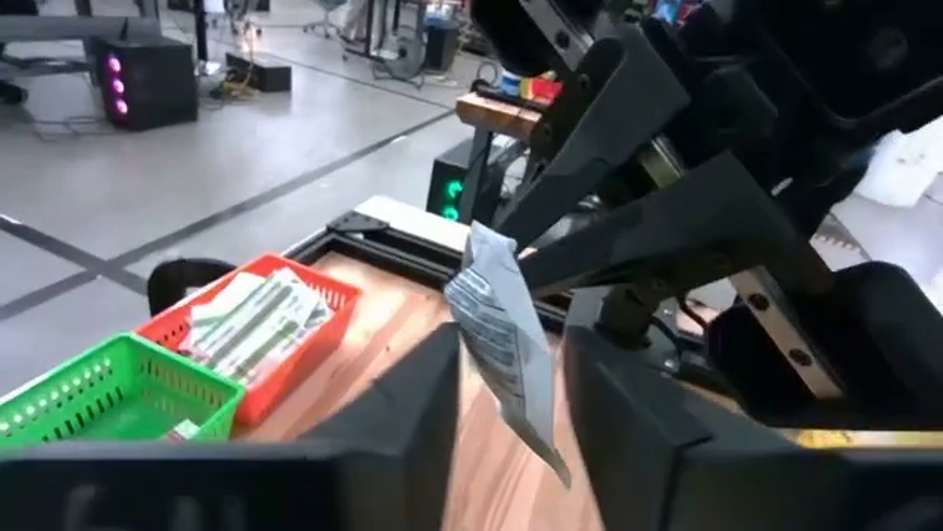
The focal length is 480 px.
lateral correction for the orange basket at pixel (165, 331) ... left
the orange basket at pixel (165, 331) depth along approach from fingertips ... 23.1 cm
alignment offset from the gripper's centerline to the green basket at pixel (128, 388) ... left: 26.7 cm, then down: 14.7 cm
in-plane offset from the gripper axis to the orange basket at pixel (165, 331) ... left: 25.0 cm, then down: 11.5 cm
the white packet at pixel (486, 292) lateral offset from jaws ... left: 0.7 cm
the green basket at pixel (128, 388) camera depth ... 35.0 cm
